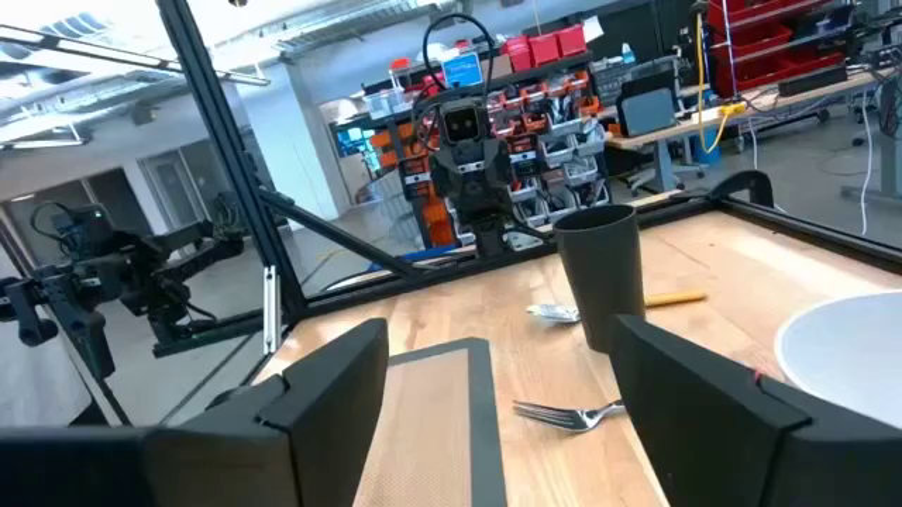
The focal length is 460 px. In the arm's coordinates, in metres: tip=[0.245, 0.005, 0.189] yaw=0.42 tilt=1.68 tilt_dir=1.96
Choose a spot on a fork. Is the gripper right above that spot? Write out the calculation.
Fork: at (578, 421)
Where the gripper would land: below the image
Error right in the image ≈ 0.036 m
Error up in the image ≈ 0.215 m
Image right, in the arm's axes = (cos(yaw), sin(yaw)) = (cos(0.42), sin(0.42)) = (0.913, 0.408)
Image up, in the arm's axes = (-sin(yaw), cos(yaw)) = (-0.408, 0.913)
Move = error right × image right + error up × image up = 0.036 × (0.913, 0.408) + 0.215 × (-0.408, 0.913) = (-0.055, 0.211) m
Target = tip + move = (0.245, 0.005) + (-0.055, 0.211) = (0.190, 0.216) m
Length of the move = √((-0.055)² + 0.211²) = 0.218 m
Lined up (within 0.02 m)? 0.218 ≥ 0.02, so no
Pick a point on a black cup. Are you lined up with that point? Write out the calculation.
Black cup: at (596, 233)
Where the gripper would land: below the image
Error right in the image ≈ 0.099 m
Error up in the image ≈ 0.285 m
Image right, in the arm's axes = (cos(yaw), sin(yaw)) = (cos(0.42), sin(0.42)) = (0.913, 0.408)
Image up, in the arm's axes = (-sin(yaw), cos(yaw)) = (-0.408, 0.913)
Move = error right × image right + error up × image up = 0.099 × (0.913, 0.408) + 0.285 × (-0.408, 0.913) = (-0.026, 0.301) m
Target = tip + move = (0.245, 0.005) + (-0.026, 0.301) = (0.219, 0.306) m
Length of the move = √((-0.026)² + 0.301²) = 0.302 m
Lined up (within 0.02 m)? 0.302 ≥ 0.02, so no
